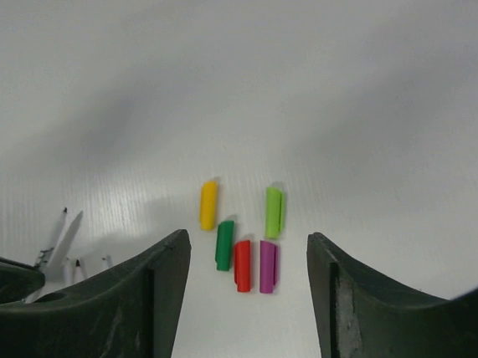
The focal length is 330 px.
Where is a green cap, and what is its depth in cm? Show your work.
Position in the image: (225, 229)
Edge pixels: (221, 270), (227, 220)
Span in pixels = sqrt((227 - 221)**2 + (270 - 220)**2) = 50 px
Physical span ~ 4.2 cm
Depth = focal length * physical span / span in pixels = 330 * 4.2 / 50 = 27.7 cm
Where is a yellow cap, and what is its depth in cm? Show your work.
Position in the image: (208, 191)
Edge pixels: (206, 229), (209, 181)
Span in pixels = sqrt((209 - 206)**2 + (229 - 181)**2) = 48 px
Physical span ~ 4.1 cm
Depth = focal length * physical span / span in pixels = 330 * 4.1 / 48 = 28.2 cm
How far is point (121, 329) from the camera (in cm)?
6.6
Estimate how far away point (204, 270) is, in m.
0.278
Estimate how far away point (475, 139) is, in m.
0.260
